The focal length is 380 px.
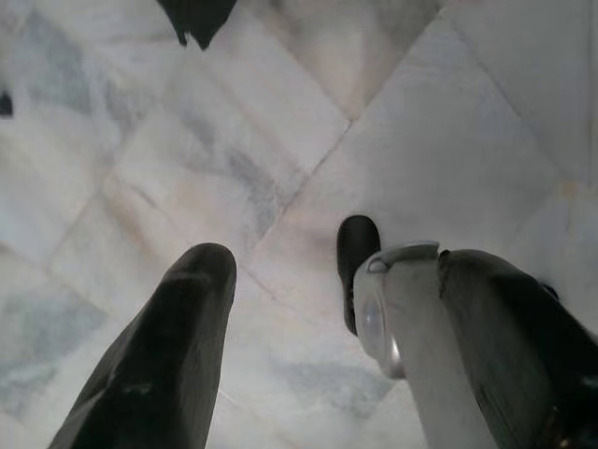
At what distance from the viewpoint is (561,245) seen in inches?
24.40

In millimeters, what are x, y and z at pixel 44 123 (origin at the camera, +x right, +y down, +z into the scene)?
(-450, -175, 656)

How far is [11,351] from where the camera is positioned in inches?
26.29

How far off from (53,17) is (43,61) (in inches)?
3.04

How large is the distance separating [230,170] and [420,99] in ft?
1.096

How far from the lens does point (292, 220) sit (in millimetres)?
631

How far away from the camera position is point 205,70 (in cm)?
63.6

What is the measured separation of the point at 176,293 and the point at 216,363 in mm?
21

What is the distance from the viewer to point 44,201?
65.8 cm

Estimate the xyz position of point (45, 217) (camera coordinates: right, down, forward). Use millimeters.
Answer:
(-450, -13, 659)

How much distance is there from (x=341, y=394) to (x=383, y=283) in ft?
1.381

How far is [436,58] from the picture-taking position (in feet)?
2.036

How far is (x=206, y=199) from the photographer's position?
2.099 ft

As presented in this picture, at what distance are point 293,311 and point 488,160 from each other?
40.6 cm

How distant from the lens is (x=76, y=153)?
2.144 ft

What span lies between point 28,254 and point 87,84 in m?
0.314

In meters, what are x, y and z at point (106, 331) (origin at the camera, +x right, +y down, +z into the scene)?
(-0.342, 0.186, 0.658)

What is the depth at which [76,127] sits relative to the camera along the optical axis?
25.71 inches
